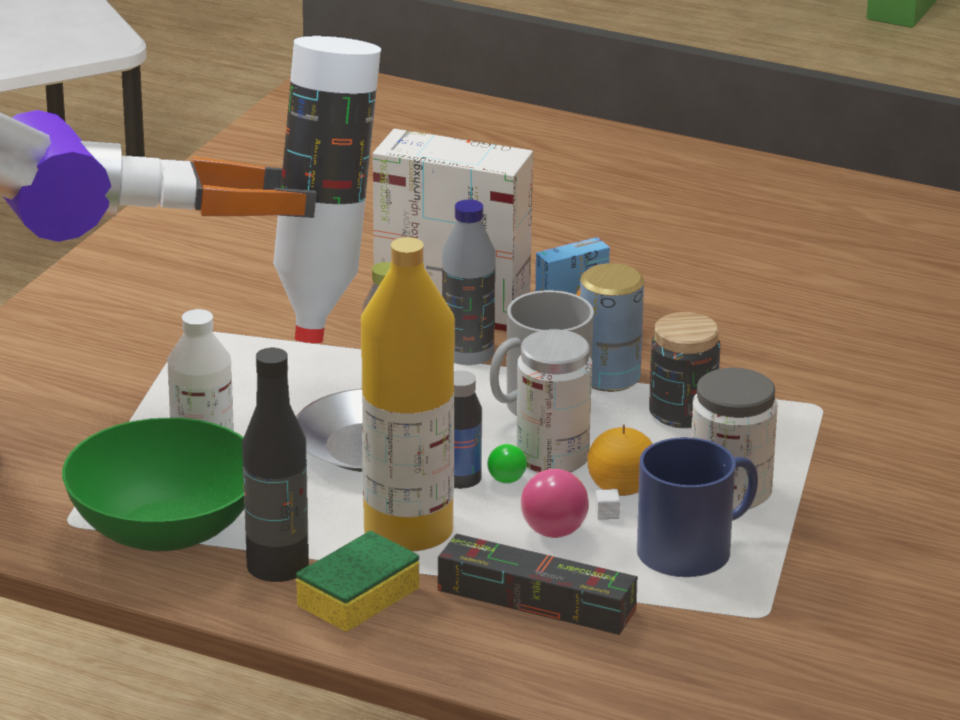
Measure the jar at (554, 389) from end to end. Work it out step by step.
True span ≈ 13.8 cm
Edges: (554, 330), (554, 468)
Apparent span = 468 − 330 = 138 px
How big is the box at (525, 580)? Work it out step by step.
True span ≈ 19.3 cm
Edges: (437, 559), (636, 607)
Apparent span = √((636 − 437)² + (607 − 559)²) = 205 px
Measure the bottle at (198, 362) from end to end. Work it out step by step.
True span ≈ 10.9 cm
Edges: (197, 310), (201, 419)
Apparent span = √((201 − 197)² + (419 − 310)²) = 109 px
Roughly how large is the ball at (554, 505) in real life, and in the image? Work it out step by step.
True span ≈ 6.5 cm
Edges: (554, 469), (554, 537)
Apparent span = 537 − 469 = 68 px
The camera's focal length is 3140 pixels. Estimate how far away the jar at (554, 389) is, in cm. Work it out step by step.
Distance = focal length × true span / apparent span = 3140 × 13.8 / 138 = 314.0 cm
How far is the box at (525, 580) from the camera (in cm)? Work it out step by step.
Distance = focal length × true span / apparent span = 3140 × 19.3 / 205 = 295.6 cm
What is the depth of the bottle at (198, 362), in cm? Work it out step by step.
Distance = focal length × true span / apparent span = 3140 × 10.9 / 109 = 314.0 cm
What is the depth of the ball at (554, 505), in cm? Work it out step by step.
Distance = focal length × true span / apparent span = 3140 × 6.5 / 68 = 300.1 cm
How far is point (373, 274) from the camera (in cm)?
322.5
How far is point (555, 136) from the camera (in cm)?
383.6
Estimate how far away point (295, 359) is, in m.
3.353
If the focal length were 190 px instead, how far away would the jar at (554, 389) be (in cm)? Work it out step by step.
Distance = focal length × true span / apparent span = 190 × 13.8 / 138 = 19.0 cm
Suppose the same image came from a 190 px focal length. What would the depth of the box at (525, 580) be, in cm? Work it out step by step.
Distance = focal length × true span / apparent span = 190 × 19.3 / 205 = 17.9 cm
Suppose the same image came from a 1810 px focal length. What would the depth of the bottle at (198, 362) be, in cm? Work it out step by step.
Distance = focal length × true span / apparent span = 1810 × 10.9 / 109 = 181.0 cm
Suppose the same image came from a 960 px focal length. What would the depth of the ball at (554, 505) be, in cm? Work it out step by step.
Distance = focal length × true span / apparent span = 960 × 6.5 / 68 = 91.8 cm
